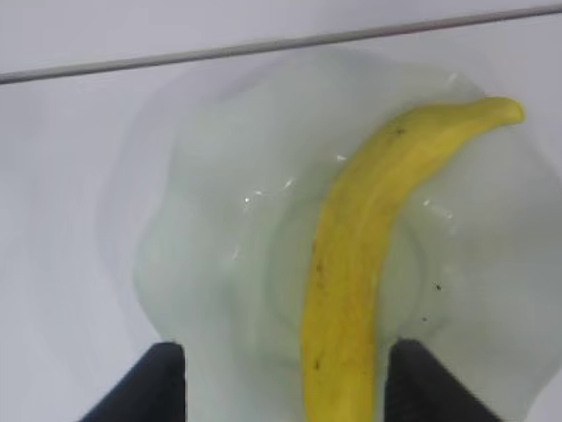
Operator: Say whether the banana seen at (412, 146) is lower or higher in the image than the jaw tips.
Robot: Higher.
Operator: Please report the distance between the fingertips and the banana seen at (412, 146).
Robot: Roughly 9.0 inches.
